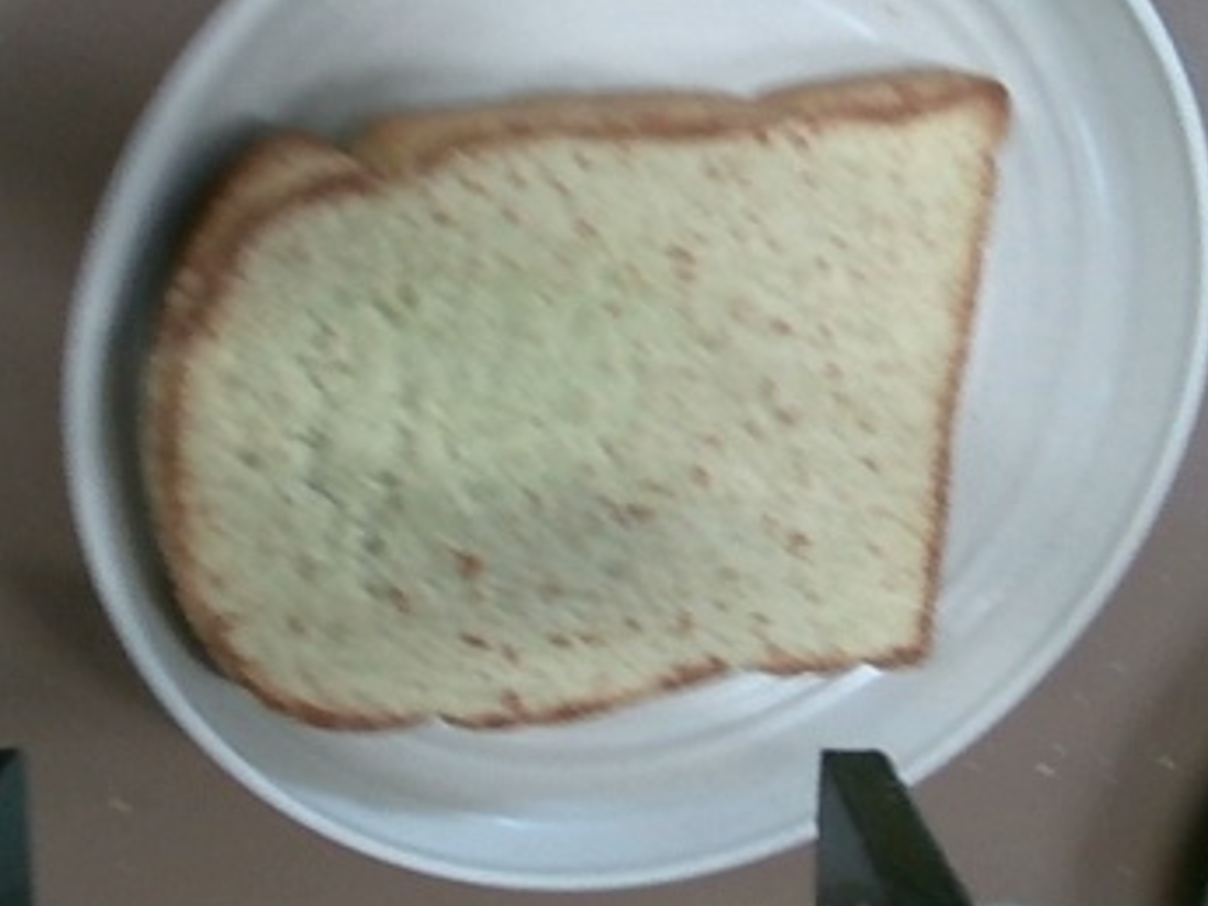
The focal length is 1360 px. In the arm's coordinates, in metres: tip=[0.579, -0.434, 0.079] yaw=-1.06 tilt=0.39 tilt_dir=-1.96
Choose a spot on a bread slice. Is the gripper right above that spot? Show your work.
Bread slice: at (551, 400)
Spot straight below the gripper: (355, 517)
Gap right in the picture ≈ 0.034 m
Gap up in the picture ≈ 0.015 m
Picture right, in the arm's axes = (cos(yaw), sin(yaw)) = (cos(-1.06), sin(-1.06)) = (0.489, -0.872)
Picture up, in the arm's axes = (-sin(yaw), cos(yaw)) = (0.872, 0.489)
Move = gap right × picture right + gap up × picture up = 0.034 × (0.489, -0.872) + 0.015 × (0.872, 0.489) = (0.030, -0.022) m
Goal = tip + move = (0.579, -0.434) + (0.030, -0.022) = (0.609, -0.456) m
Distance to move = √(0.030² + (-0.022)²) = 0.037 m
Lined up (within 0.02 m)? 0.037 ≥ 0.02, so no
